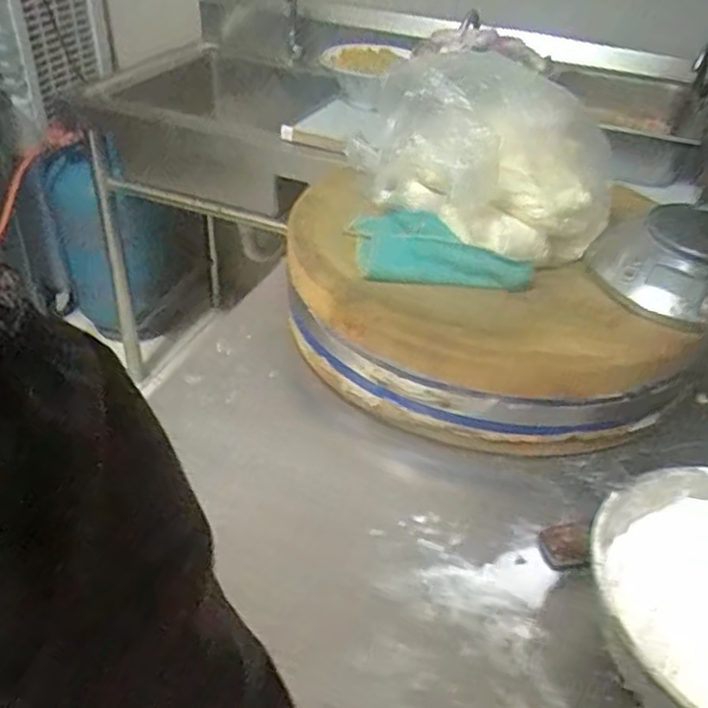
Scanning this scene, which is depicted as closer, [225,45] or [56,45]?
[56,45]

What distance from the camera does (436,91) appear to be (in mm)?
614

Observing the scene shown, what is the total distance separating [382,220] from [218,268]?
1.301 meters

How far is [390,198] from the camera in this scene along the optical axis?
72.6cm

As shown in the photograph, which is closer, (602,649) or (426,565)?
(602,649)

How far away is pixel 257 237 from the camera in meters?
1.690

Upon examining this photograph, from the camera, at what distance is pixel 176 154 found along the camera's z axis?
1.376 m

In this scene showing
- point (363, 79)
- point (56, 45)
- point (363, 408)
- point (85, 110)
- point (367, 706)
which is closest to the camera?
point (367, 706)

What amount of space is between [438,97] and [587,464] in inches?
14.18

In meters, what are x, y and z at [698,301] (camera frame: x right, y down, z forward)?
(0.313, -0.047, 0.618)

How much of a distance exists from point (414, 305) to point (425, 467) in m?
0.155

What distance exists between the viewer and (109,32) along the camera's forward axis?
1833 millimetres

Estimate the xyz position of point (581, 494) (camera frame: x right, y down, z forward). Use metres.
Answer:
(0.204, 0.126, 0.609)

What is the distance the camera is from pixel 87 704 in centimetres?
24.4

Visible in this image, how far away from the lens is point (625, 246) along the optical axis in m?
0.693

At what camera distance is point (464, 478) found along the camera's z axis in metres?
0.640

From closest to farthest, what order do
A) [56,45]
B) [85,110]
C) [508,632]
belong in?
[508,632]
[85,110]
[56,45]

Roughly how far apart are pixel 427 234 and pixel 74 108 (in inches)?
43.04

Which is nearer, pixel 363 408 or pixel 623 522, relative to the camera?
pixel 623 522

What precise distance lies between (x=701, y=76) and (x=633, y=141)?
0.285m

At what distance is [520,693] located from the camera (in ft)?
1.533

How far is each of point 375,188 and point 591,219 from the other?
229 millimetres

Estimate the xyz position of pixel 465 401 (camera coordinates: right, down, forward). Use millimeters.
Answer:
(98, 41, 599)
